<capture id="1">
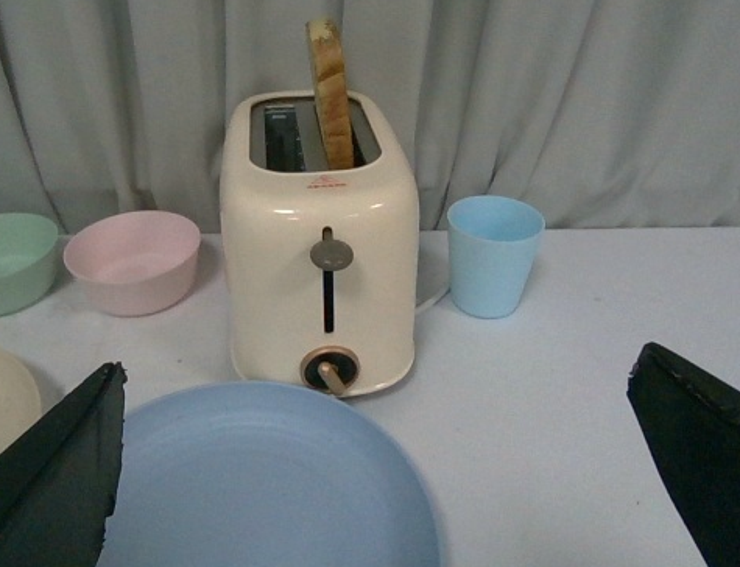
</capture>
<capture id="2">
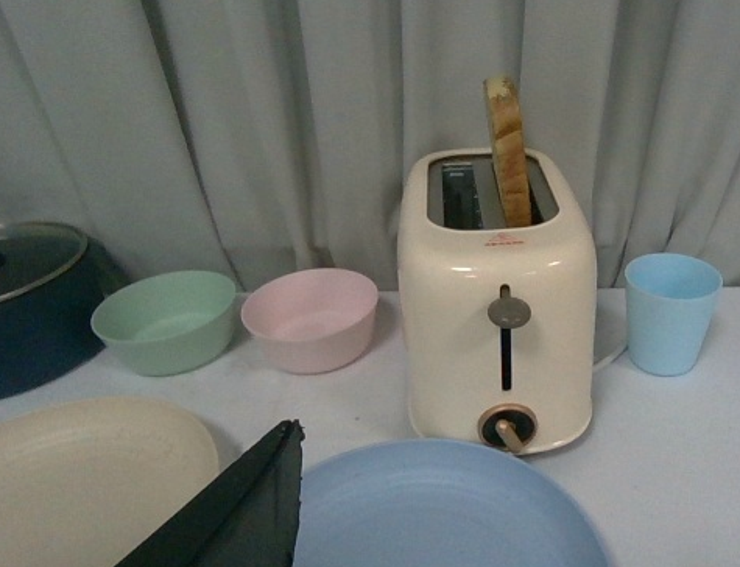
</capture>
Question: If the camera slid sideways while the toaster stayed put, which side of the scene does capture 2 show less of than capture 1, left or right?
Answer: Right

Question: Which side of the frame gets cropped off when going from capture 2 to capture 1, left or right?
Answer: Left

